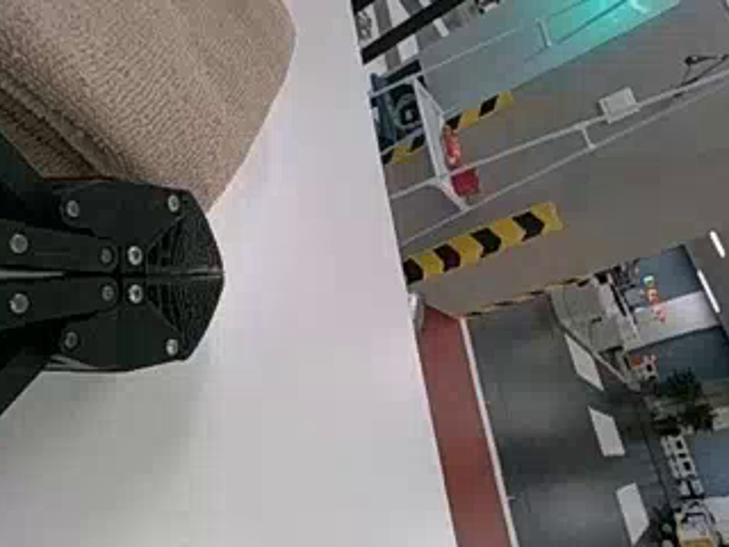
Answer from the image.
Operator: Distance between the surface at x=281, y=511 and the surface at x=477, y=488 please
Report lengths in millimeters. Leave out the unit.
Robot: 2626
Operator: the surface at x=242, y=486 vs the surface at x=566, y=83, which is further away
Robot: surface at x=566, y=83
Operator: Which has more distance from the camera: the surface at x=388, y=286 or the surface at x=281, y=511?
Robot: surface at x=388, y=286
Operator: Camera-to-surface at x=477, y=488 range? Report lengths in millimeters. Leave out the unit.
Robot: 2562
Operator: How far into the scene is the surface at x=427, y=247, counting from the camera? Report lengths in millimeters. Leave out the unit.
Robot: 2248
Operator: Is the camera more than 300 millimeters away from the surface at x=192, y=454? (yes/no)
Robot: No
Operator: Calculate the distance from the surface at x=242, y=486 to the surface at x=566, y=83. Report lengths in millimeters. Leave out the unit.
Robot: 2312
